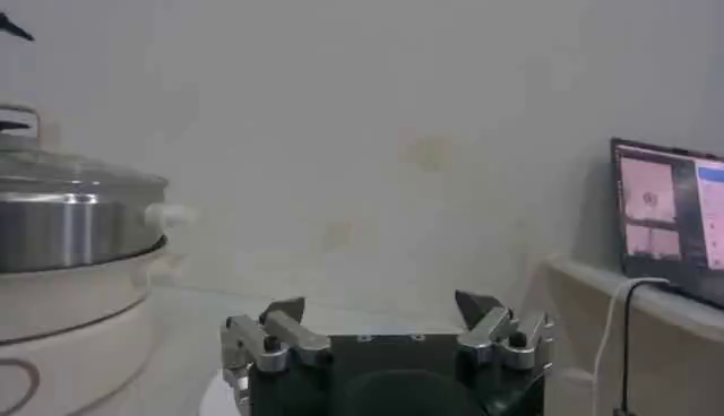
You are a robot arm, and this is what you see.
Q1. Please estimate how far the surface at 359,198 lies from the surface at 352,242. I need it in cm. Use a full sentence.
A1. Going straight from the surface at 359,198 to the surface at 352,242 covers 8.6 cm.

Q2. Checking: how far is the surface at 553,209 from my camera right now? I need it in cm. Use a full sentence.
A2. The depth of the surface at 553,209 is 74.0 cm.

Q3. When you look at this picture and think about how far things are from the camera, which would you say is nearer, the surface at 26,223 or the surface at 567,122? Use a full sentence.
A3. Out of the surface at 26,223 and the surface at 567,122, closest to the camera is the surface at 26,223.

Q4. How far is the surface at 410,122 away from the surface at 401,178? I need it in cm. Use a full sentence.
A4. The distance of the surface at 410,122 from the surface at 401,178 is about 10.6 cm.

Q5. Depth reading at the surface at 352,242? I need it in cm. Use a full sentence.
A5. The camera is separated from the surface at 352,242 by 71.6 cm.

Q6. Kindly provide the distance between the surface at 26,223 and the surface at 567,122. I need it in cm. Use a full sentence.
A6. As the crow flies, the surface at 26,223 to the surface at 567,122 is 81.8 cm.

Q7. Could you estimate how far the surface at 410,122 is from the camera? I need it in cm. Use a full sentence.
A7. The surface at 410,122 appears at a camera distance of 70.0 cm.

